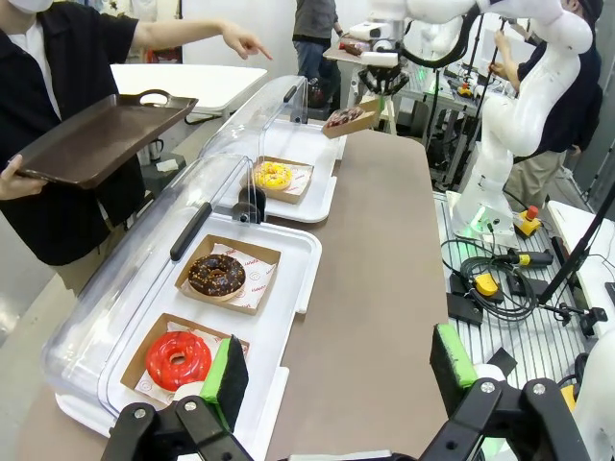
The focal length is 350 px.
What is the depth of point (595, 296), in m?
0.73
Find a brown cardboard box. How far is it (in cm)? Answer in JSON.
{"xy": [135, 370], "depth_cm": 41.3}
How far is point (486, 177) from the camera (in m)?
0.89
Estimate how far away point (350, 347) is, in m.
0.51
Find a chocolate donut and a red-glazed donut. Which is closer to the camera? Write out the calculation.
Chocolate donut: pixel (216, 276), depth ≈ 54.1 cm
Red-glazed donut: pixel (171, 372), depth ≈ 40.6 cm
Depths: 40.6 < 54.1
Closer to the camera: red-glazed donut
